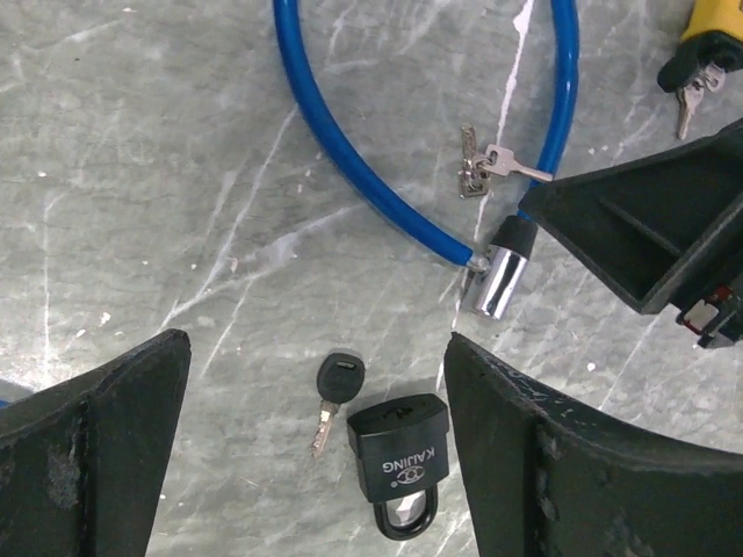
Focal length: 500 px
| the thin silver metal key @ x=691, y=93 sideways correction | right: 24.0 centimetres |
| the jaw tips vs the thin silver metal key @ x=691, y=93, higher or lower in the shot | lower |
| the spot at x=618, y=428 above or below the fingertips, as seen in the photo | below |
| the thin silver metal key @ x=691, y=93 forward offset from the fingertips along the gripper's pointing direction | 22.7 centimetres |
